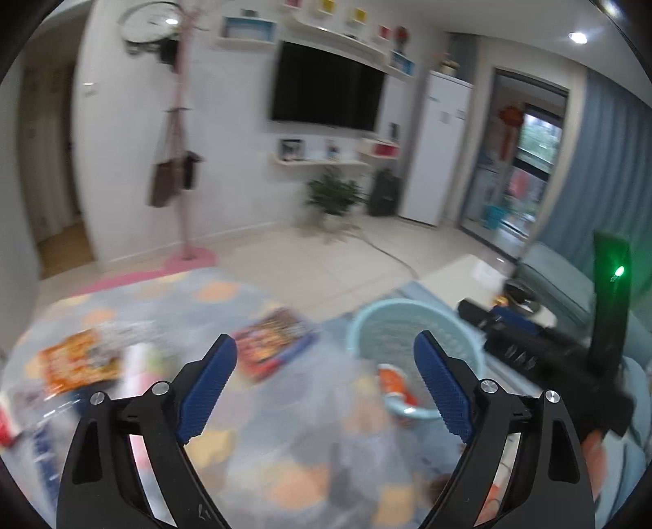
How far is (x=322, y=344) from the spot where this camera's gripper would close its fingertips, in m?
0.152

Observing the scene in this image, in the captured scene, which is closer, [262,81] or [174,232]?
[262,81]

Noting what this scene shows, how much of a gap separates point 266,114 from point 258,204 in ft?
2.262

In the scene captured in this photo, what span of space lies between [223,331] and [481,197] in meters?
3.788

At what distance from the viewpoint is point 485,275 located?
3.729ft

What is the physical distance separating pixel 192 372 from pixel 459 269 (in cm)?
129.7

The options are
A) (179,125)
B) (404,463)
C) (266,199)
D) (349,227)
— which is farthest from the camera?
(349,227)

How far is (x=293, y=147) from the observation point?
1711mm

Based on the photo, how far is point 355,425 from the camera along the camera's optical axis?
20.1cm

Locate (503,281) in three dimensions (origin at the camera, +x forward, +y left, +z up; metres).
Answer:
(1.114, -0.966, -0.061)

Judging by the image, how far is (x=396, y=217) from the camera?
2673mm

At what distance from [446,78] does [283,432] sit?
2773 millimetres

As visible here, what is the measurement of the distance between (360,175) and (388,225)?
575 millimetres

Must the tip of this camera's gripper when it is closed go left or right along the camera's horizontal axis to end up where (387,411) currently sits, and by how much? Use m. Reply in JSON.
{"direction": "right", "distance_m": 0.062}

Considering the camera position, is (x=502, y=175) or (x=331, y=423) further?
(x=502, y=175)

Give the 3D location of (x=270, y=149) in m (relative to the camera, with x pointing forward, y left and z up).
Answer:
(1.630, 0.392, 0.873)

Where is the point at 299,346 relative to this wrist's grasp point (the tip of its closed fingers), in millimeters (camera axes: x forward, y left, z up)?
(120, 27, -44)

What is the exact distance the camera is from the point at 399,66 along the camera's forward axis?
1.723m

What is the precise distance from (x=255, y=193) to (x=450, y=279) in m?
1.431

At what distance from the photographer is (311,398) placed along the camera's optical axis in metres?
0.221

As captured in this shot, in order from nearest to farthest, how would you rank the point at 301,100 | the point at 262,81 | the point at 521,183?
the point at 262,81 < the point at 301,100 < the point at 521,183

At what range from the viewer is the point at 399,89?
1.917 m

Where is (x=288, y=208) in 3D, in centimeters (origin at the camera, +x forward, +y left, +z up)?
(200.2, 30.0, 51.1)

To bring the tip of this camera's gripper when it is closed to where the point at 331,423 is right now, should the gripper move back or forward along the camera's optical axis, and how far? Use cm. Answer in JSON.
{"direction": "forward", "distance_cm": 7.1}

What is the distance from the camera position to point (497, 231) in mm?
2993

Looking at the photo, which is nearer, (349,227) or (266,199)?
(266,199)

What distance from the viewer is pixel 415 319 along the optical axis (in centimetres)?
50.4
